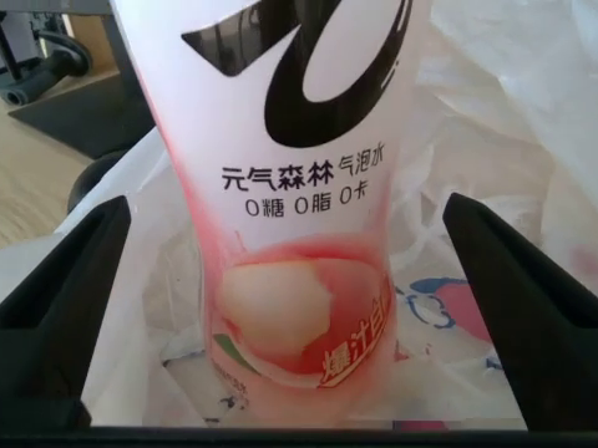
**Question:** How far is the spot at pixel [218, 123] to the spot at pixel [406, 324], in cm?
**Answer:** 13.7 centimetres.

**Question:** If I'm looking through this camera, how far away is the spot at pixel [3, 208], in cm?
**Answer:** 28.5 centimetres.

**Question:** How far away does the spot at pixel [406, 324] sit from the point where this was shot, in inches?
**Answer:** 7.0 inches.

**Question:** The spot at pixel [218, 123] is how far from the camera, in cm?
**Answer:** 6.9 centimetres.

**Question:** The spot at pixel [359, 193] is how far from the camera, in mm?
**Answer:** 86 millimetres.

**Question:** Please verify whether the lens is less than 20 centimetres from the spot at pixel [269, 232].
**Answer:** Yes.

